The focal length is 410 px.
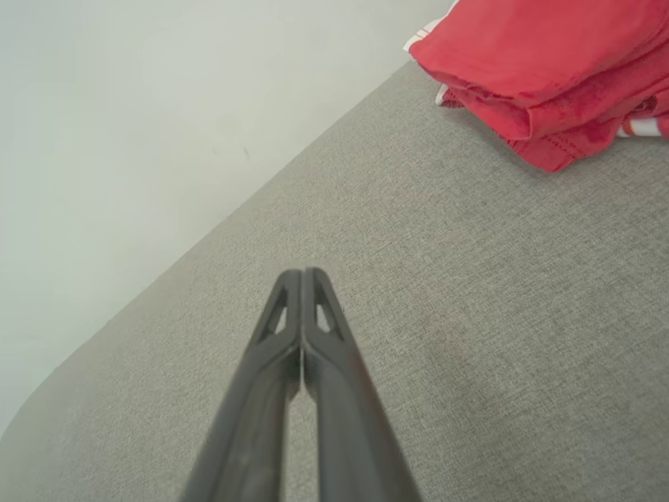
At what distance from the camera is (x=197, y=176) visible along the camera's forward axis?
0.618m

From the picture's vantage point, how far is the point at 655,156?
19.3 centimetres

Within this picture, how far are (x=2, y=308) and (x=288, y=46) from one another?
66.5 cm

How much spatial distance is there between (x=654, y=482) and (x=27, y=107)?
2.366ft

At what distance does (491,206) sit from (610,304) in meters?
0.089

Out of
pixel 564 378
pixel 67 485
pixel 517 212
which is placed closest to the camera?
pixel 564 378

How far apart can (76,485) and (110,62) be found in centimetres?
50.3

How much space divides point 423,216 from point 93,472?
36.4 centimetres

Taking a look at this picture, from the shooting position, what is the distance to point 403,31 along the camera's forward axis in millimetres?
558

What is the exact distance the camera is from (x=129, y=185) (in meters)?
0.610

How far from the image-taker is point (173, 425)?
0.300m

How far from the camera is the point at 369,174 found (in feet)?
1.114

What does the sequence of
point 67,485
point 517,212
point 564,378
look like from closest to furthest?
point 564,378 → point 517,212 → point 67,485

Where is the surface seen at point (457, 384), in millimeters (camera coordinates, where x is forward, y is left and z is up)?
(185, -57, -61)

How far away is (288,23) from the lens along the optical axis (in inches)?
21.07

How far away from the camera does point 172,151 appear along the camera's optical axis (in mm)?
594

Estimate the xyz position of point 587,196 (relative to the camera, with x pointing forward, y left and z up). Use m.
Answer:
(0.203, -0.124, 0.027)

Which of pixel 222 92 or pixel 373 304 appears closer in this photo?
pixel 373 304

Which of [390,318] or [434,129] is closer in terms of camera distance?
[390,318]

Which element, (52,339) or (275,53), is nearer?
(275,53)

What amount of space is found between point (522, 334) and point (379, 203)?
156mm

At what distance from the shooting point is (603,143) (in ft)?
0.642

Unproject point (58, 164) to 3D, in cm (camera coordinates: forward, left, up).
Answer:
(58.0, 40.8, 12.9)
